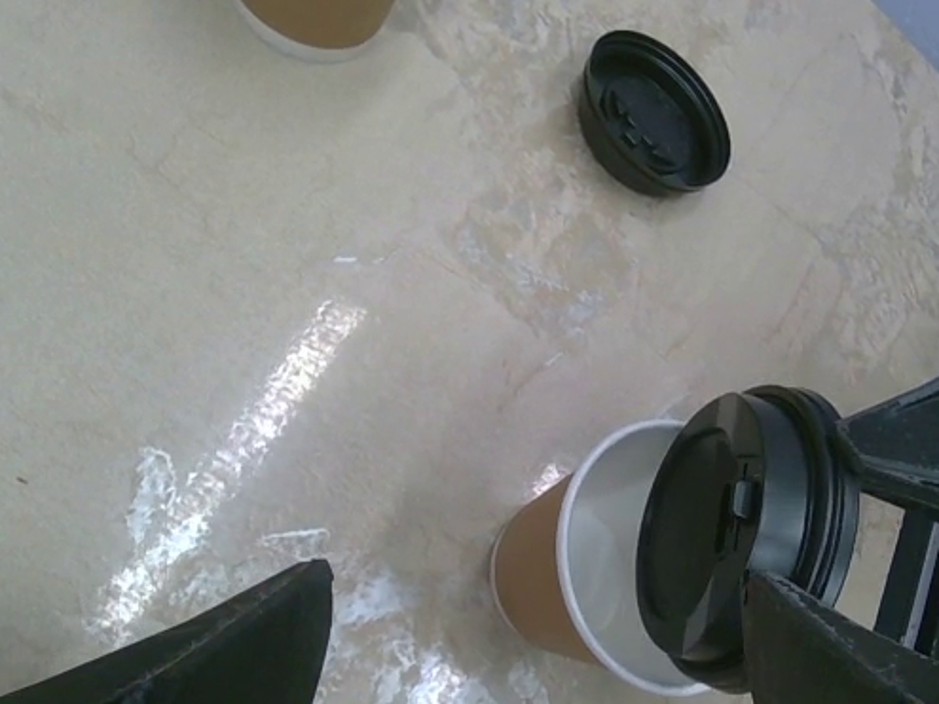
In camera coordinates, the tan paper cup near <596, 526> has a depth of 13.1 in.
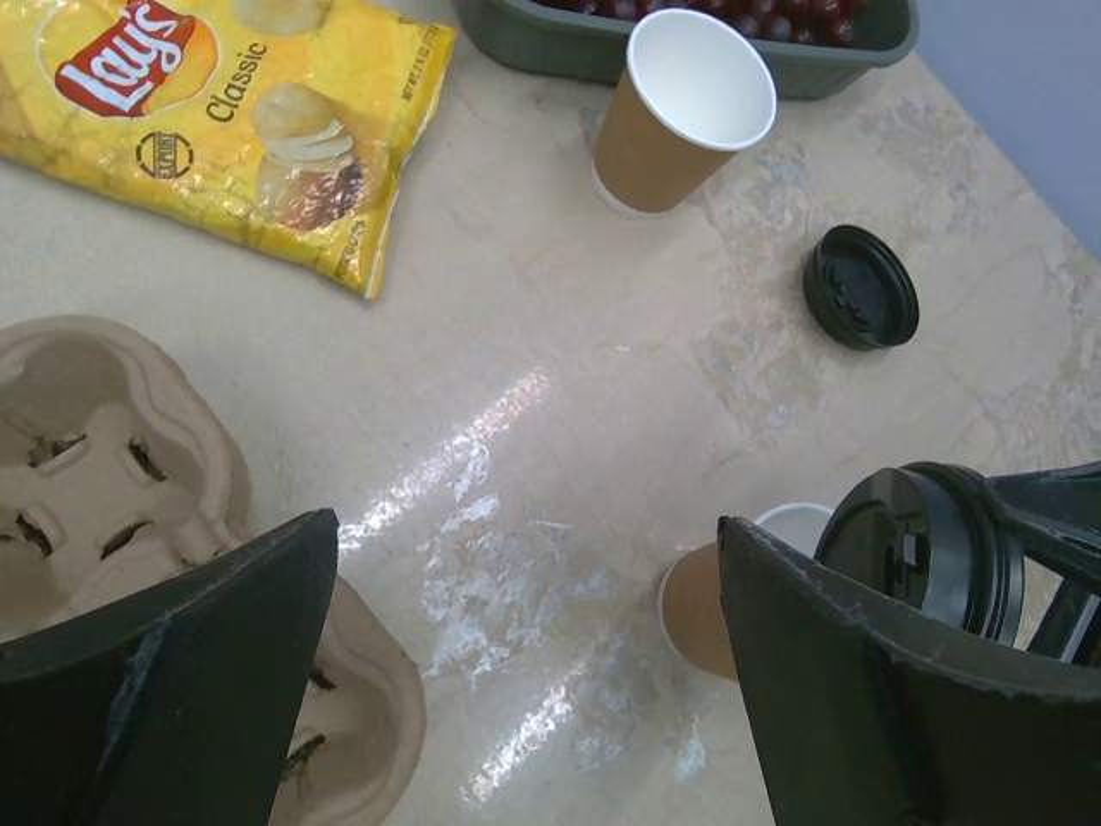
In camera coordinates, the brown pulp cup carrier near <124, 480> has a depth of 10.4 in.
